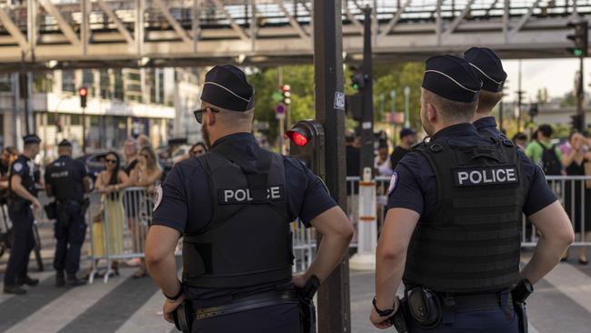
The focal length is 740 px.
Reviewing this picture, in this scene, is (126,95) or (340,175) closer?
(340,175)

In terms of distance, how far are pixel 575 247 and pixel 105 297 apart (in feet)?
22.2

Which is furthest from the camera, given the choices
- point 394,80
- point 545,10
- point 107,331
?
point 394,80

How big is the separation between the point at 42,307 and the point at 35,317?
0.46 m

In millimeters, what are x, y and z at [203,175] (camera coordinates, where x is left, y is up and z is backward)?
(389, -36, -3102)

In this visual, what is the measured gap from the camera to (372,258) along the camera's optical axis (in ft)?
32.4

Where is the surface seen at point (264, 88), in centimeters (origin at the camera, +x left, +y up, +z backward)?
(235, 582, -5503)

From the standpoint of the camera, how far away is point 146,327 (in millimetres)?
6980

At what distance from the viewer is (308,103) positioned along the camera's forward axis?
48.3 m

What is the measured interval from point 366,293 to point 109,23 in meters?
28.8

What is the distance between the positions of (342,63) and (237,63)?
81.0 feet

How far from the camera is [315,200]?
129 inches

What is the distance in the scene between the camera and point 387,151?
1380cm

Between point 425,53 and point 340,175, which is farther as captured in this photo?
point 425,53

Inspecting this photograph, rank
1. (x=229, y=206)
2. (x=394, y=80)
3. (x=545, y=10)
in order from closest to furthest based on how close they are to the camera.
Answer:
(x=229, y=206)
(x=545, y=10)
(x=394, y=80)

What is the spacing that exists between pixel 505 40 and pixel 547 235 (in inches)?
1000

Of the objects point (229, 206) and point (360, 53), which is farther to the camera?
point (360, 53)

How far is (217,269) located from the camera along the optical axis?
3.09 meters

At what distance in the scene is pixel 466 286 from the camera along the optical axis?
3.07m

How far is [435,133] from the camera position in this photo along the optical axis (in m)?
3.21

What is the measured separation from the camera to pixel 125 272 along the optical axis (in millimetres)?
10047

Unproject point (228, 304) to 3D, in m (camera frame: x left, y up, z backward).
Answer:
(0.28, -0.58, -3.11)

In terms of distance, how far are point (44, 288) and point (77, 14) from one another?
1257 inches
